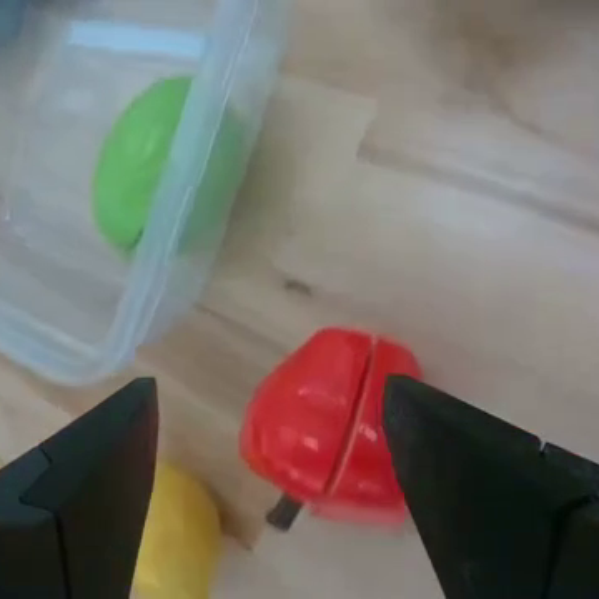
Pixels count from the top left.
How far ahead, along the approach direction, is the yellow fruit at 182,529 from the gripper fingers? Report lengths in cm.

Around 5.5 cm forward.

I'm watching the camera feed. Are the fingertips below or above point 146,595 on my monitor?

In the camera image, the fingertips are above point 146,595.

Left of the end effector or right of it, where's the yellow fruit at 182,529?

Should be left.

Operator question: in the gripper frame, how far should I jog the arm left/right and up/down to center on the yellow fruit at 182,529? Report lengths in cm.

Go 2.4 cm left and 8.6 cm down.

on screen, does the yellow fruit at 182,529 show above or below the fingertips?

The yellow fruit at 182,529 appears below the fingertips in the camera image.

